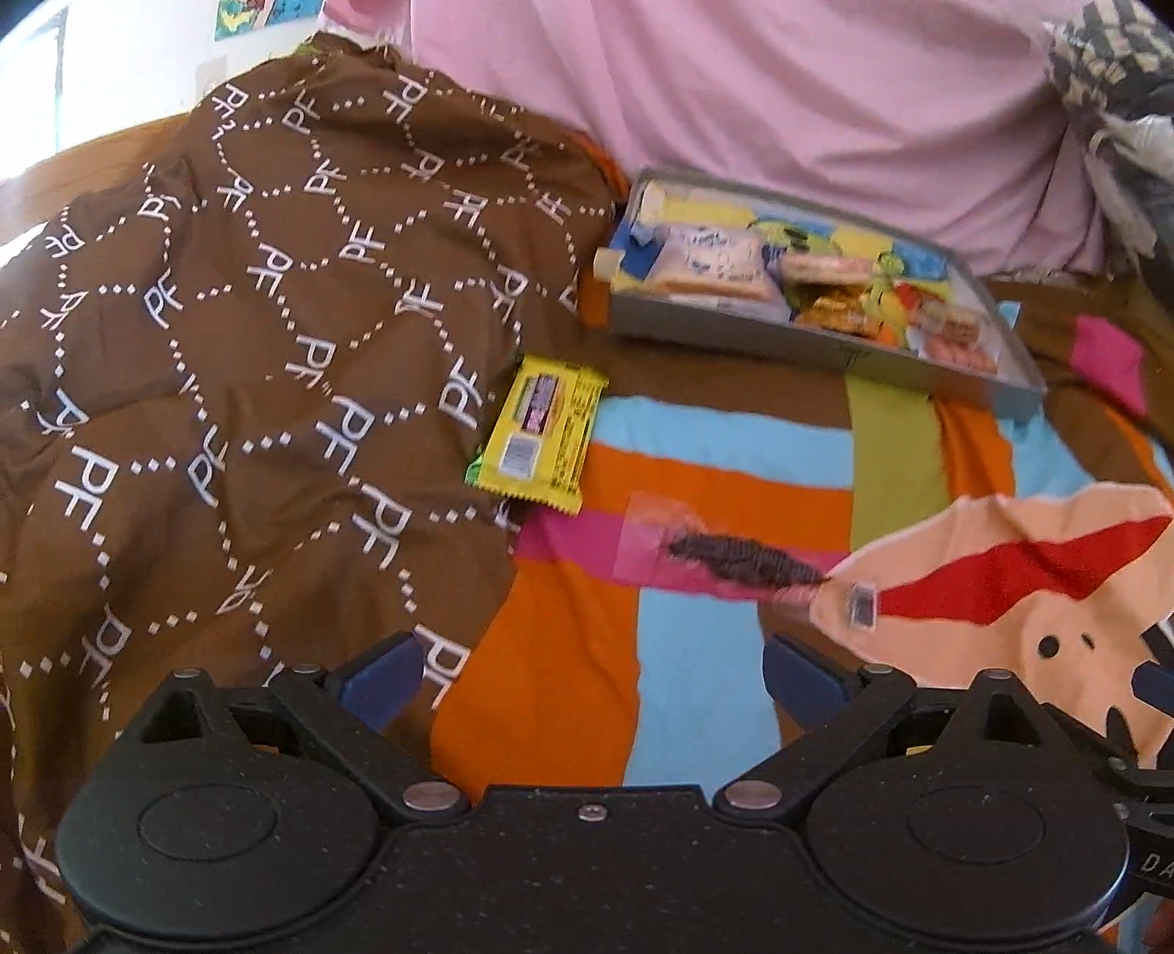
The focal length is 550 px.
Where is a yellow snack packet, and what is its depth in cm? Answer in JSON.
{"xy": [539, 433], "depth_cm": 28.4}
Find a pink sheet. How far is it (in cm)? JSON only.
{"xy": [734, 95], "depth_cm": 42.0}
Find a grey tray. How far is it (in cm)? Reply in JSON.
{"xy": [741, 340], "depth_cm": 34.2}
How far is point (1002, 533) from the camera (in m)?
0.295
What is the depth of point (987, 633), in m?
0.253
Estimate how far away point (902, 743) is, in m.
0.078
